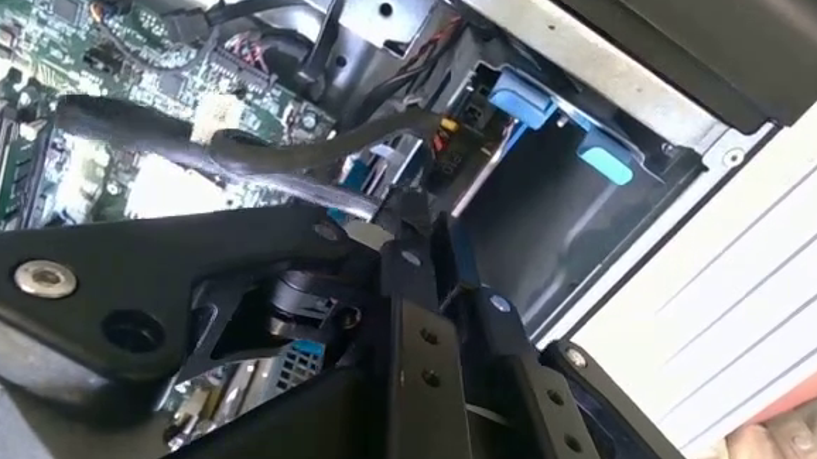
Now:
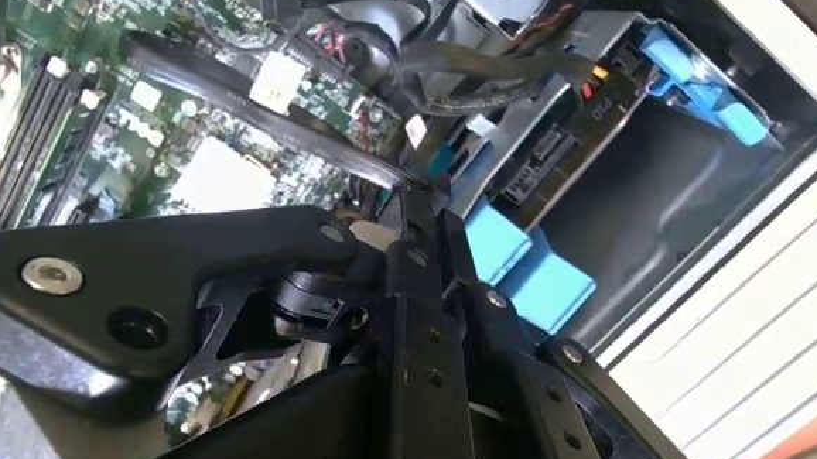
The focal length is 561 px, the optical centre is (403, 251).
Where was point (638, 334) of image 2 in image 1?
hidden
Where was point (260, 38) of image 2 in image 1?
[182, 54]
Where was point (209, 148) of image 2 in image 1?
[154, 165]
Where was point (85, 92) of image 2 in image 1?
[22, 126]
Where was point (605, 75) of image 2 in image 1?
[455, 127]
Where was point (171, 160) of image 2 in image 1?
[121, 177]
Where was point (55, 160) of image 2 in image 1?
[8, 191]
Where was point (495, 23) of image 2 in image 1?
[379, 45]
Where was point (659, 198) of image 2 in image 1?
[568, 213]
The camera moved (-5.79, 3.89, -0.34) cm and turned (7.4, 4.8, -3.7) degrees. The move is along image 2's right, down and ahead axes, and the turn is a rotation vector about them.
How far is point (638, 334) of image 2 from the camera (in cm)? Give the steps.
Match in image 1: hidden, so can't triangulate
Depth by eye ≈ 19.3 cm
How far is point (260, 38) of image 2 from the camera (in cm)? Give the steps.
Match in image 1: (182, 54)
Lens distortion: small
Without the rotation = (182, 54) rotated by (-7.4, -4.8, 3.7) degrees = (147, 112)
Disparity in x = 147 − 260 = -113 px
Pixels from centre = 147 − 403 = -256 px
Depth = (focal length × move right − pixels from centre × move ahead) / disparity = (561 × (-5.79) − (-256) × (-0.34)) / (-113) = (-3248.19 − 87.04) / (-113) = -3335.23 / (-113) = 29.5 cm
